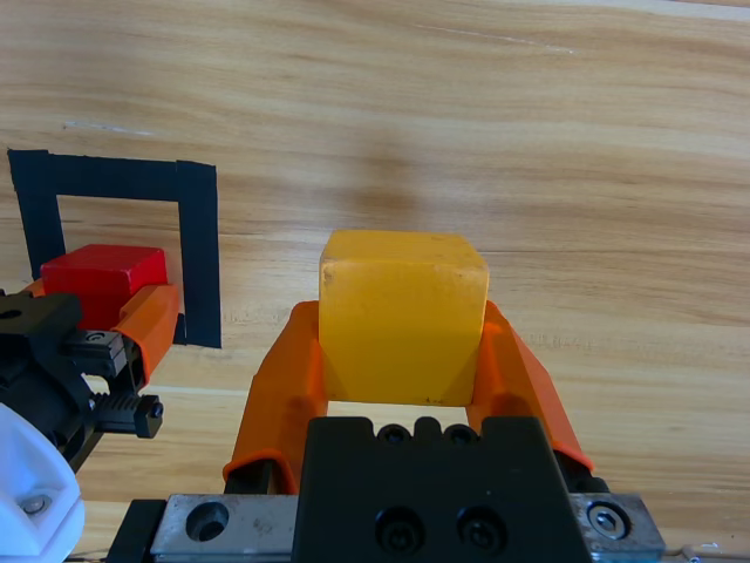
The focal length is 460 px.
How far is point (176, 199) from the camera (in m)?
0.235
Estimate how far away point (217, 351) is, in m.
0.265
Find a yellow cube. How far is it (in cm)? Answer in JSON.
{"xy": [402, 293], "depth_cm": 11.7}
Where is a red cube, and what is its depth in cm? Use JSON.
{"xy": [106, 275], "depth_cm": 20.6}
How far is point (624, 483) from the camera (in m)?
0.304
